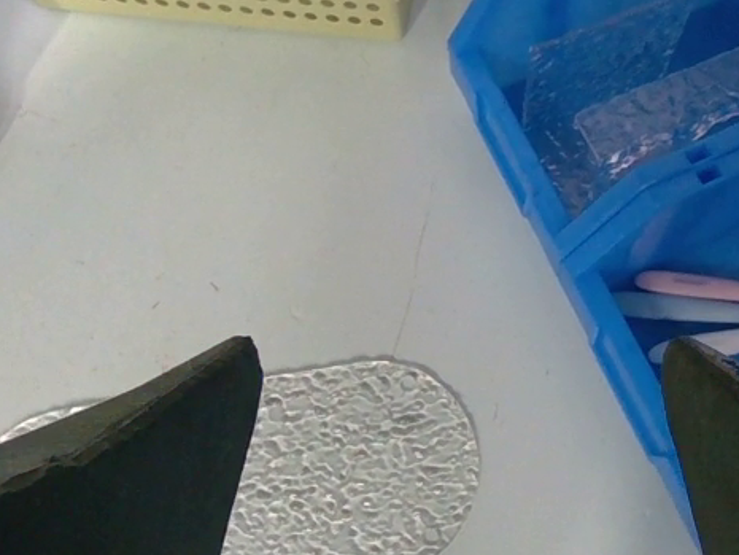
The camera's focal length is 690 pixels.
[request] Give me the range from the camera to the spot at (72,333). Give it in m. Return JSON.
[reply] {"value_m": 0.442}
[request] How far from the spot at (258,441) is the spot at (642,536) in m? Return JSON.
[reply] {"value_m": 0.220}
[request] closest to cam between the spot at (3,533) and the spot at (437,151)? Return JSON.
[reply] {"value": "spot at (3,533)"}
[request] Compute the depth of the spot at (310,248) in camera coordinates. Give it in m. Return JSON.
[reply] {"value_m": 0.434}
[request] From the viewpoint of this shot, is the spot at (337,530) under 0.29 metres away? Return JSON.
[reply] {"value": false}
[request] please estimate depth for the spot at (642,536)
Give it in m. Return JSON.
[reply] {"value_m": 0.352}
[request] Can you estimate how far the spot at (3,533) is from the spot at (310,248) in m? Return JSON.
[reply] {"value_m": 0.365}
[request] Any idea how far the spot at (72,333) is from the spot at (337,530) in m? Return JSON.
[reply] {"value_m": 0.203}
